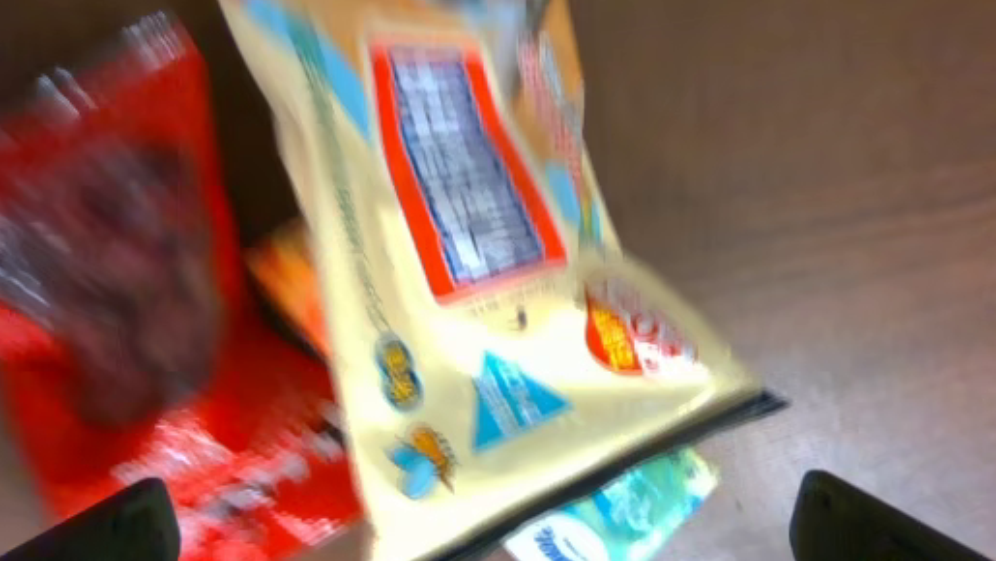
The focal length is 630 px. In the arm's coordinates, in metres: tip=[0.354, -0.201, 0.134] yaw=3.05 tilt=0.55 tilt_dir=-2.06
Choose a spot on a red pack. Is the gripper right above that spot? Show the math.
Red pack: pixel (51, 229)
Spot straight below the gripper: (418, 420)
Offset right in the image ≈ -0.100 m
Offset up in the image ≈ 0.052 m
Image right, in the arm's axes = (cos(yaw), sin(yaw)) = (cos(3.05), sin(3.05)) = (-0.996, 0.091)
Image up, in the arm's axes = (-sin(yaw), cos(yaw)) = (-0.091, -0.996)
Move = offset right * image right + offset up * image up = -0.100 * (-0.996, 0.091) + 0.052 * (-0.091, -0.996) = (0.095, -0.061) m
New position = tip + move = (0.354, -0.201) + (0.095, -0.061) = (0.449, -0.262) m
Length of the move = sqrt(0.095^2 + (-0.061)^2) = 0.113 m
Lined up (within 0.02 m)? 0.113 >= 0.02, so no
